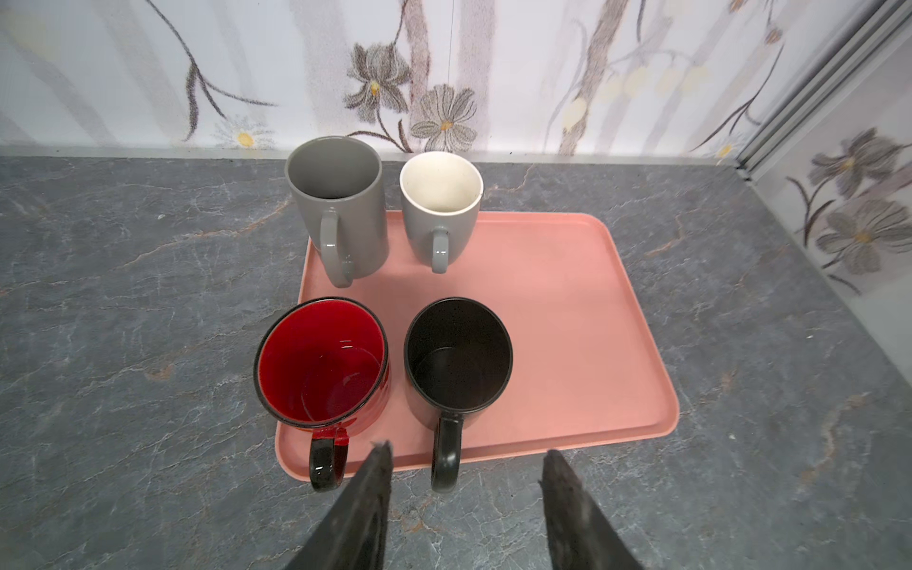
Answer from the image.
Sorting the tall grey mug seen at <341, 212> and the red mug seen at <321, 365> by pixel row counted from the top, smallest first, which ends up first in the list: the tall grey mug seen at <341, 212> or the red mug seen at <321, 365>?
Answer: the tall grey mug
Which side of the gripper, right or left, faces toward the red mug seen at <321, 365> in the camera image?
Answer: left
